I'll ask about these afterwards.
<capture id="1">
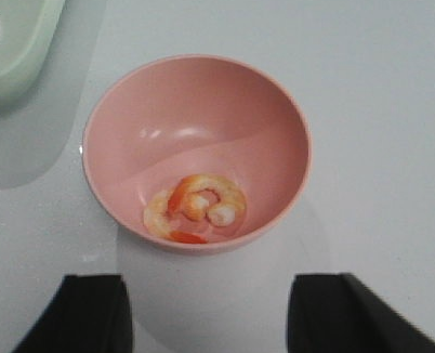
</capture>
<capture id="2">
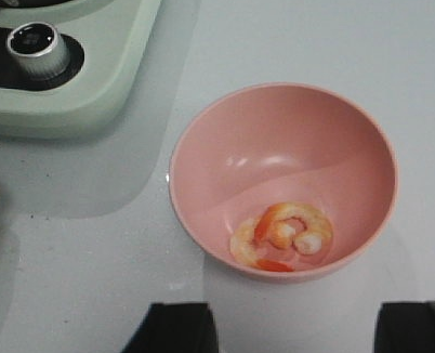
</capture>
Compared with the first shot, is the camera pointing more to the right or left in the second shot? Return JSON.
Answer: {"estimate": "left"}
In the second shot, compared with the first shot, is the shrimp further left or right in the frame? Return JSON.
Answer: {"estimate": "right"}
